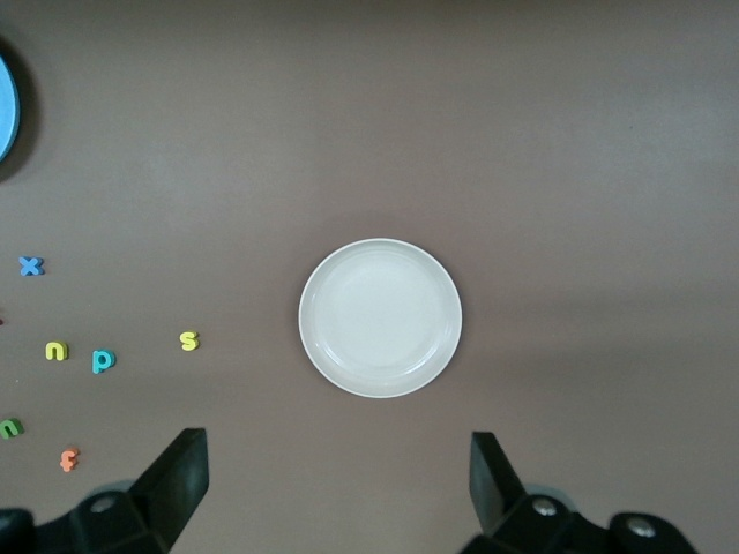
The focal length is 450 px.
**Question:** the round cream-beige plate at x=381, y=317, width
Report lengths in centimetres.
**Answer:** Best guess: 19.9 centimetres.

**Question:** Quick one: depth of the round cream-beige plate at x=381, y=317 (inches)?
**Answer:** Maybe 22.1 inches.

